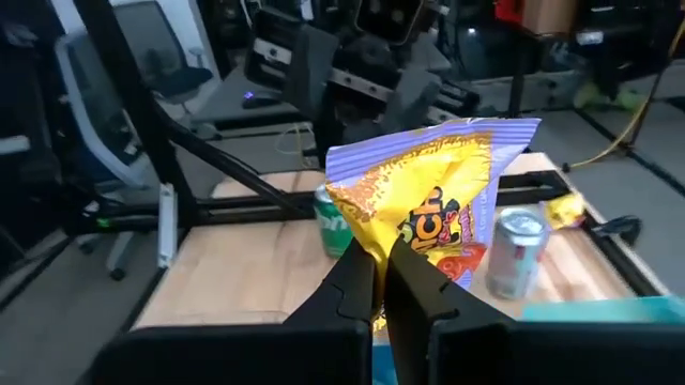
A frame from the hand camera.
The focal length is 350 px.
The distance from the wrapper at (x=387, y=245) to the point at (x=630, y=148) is 112 inches.
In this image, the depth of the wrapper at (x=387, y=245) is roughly 4 inches.
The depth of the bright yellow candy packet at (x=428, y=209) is 4 inches.
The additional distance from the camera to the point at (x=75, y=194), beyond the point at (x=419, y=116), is 17 inches.
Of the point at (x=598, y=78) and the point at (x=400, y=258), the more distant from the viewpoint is the point at (x=598, y=78).
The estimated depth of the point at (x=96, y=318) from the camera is 63 inches.
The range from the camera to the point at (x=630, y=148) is 89 inches.
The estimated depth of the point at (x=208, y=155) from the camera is 25 inches.
